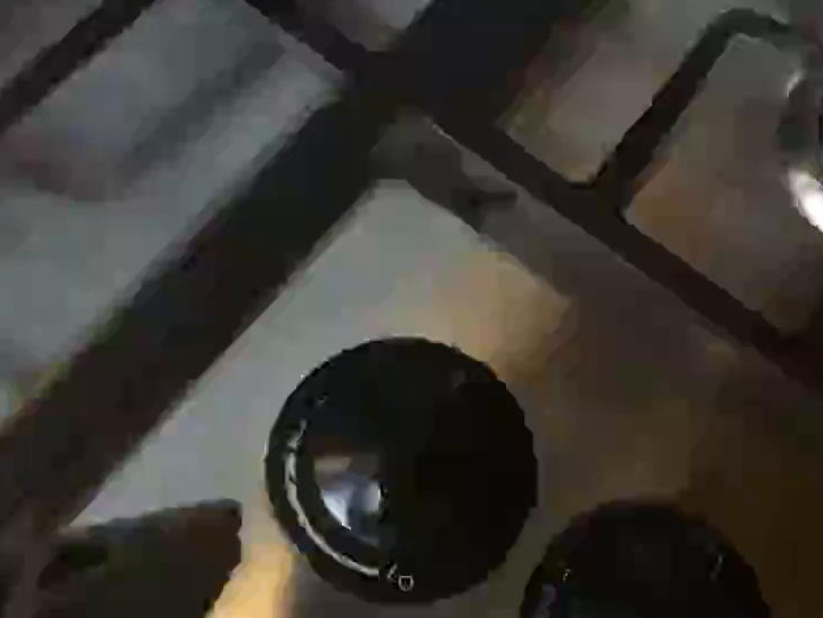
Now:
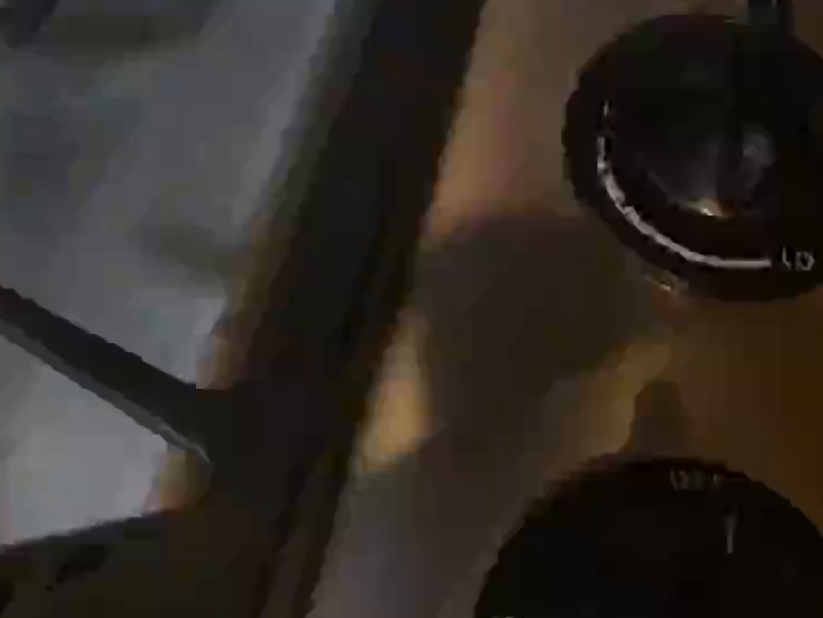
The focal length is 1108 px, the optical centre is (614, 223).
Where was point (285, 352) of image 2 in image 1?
out of view
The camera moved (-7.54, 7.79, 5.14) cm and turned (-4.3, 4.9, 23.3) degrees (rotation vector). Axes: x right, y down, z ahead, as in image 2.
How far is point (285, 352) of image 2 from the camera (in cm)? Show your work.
Same point in image 1: out of view, so can't triangulate
Estimated depth ≈ 17.4 cm
